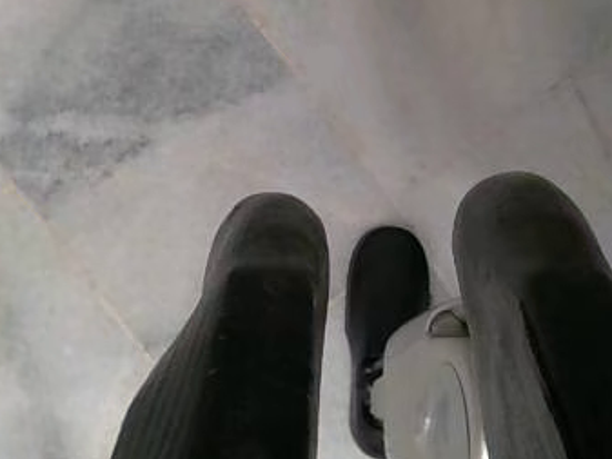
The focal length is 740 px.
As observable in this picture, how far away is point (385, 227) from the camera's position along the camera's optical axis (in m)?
0.64

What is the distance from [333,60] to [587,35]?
8.93 inches

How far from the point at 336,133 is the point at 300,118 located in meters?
0.03

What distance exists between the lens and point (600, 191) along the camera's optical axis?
64.0 centimetres

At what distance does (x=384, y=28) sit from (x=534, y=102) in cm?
14.8

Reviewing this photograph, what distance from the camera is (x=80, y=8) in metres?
0.64

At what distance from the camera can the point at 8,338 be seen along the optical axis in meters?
0.66

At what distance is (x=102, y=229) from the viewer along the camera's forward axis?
65.2 cm

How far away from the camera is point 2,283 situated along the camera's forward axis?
65.9cm

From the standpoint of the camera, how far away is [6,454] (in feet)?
2.19

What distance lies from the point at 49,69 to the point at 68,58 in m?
0.02

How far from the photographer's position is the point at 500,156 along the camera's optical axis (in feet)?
2.10

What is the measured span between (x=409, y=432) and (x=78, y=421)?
412 mm

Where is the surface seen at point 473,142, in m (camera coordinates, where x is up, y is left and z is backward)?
(0.077, -0.147, -0.640)

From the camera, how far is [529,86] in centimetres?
63.6

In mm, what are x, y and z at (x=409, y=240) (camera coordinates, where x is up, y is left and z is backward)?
(-9, -90, -636)

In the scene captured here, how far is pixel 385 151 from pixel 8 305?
0.36 m

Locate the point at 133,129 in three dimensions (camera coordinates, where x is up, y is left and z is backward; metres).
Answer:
(0.087, 0.149, -0.646)
